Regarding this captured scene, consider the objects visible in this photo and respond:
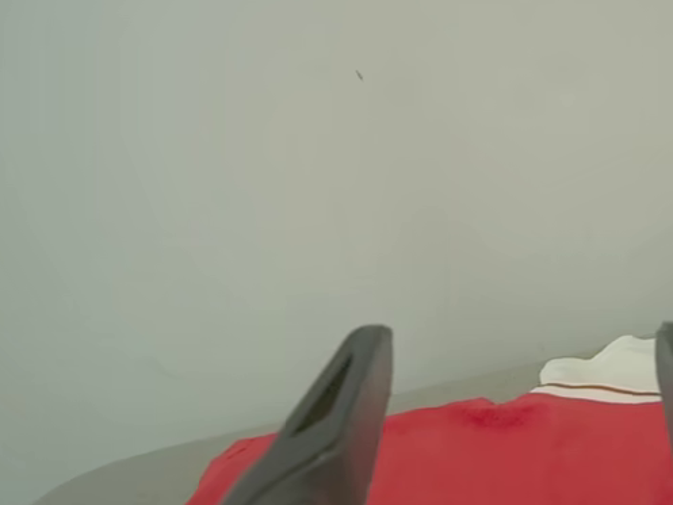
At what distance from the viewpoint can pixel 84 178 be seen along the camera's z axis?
775 mm

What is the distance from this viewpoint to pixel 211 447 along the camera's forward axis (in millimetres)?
607

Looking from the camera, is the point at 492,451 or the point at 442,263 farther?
the point at 442,263

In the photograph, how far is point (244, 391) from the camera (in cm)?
81.7

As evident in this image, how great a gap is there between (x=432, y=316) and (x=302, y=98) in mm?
239

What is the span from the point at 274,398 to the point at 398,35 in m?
0.43

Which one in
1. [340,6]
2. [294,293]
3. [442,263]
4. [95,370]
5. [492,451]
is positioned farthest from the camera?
[95,370]

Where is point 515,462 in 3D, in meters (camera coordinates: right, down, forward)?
(0.098, 0.120, 0.363)

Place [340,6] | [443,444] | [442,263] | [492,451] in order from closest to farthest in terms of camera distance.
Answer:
1. [492,451]
2. [443,444]
3. [340,6]
4. [442,263]

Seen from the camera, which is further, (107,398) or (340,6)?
(107,398)

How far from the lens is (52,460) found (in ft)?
3.29

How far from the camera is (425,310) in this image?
26.50 inches

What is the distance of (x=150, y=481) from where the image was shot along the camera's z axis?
60.4 centimetres

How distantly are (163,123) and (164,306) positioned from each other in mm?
208

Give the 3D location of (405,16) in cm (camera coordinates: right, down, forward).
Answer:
(5.6, -19.6, 56.3)

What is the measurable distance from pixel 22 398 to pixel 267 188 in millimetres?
492

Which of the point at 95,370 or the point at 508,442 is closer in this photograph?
the point at 508,442

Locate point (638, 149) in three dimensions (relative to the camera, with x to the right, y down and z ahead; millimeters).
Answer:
(248, -89, 520)

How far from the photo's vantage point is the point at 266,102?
0.65 meters

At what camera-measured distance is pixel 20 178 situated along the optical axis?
81.0 centimetres

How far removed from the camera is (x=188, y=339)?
815mm

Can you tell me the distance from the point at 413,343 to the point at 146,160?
31.7 centimetres

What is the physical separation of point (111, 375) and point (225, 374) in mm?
155
